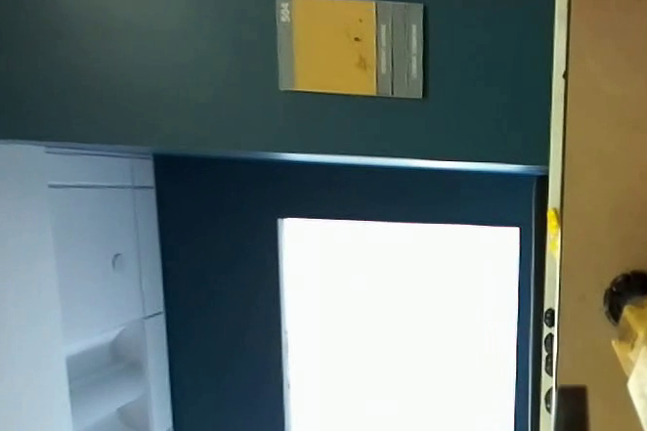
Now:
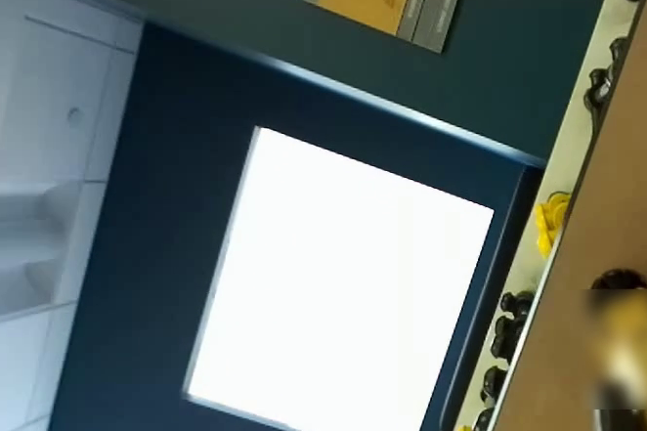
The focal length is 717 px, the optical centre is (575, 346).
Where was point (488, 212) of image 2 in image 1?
[514, 231]
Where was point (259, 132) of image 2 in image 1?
[283, 223]
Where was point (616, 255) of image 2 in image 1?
[618, 261]
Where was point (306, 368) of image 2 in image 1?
[391, 429]
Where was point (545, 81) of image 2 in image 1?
[528, 89]
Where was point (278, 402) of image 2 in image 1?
out of view
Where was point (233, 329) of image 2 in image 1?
[314, 412]
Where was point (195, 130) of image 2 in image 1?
[226, 240]
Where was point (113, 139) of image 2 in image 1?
[158, 272]
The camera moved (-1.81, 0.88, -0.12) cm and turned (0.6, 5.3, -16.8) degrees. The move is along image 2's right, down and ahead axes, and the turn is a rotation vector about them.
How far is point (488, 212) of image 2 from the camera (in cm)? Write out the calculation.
Match in image 1: (514, 231)
Lens distortion: small
With the camera's turn undone = (514, 231) rotated by (-0.6, -5.3, 16.8) degrees = (483, 215)
Disparity in x = 483 - 488 = -5 px, too small to triangulate
Estimated depth ~ 281.6 cm
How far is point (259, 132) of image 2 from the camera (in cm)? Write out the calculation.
Match in image 1: (283, 223)
Lens distortion: small
With the camera's turn undone = (283, 223) rotated by (-0.6, -5.3, 16.8) degrees = (254, 134)
Disparity in x = 254 - 259 = -5 px, too small to triangulate
Estimated depth ~ 265.4 cm
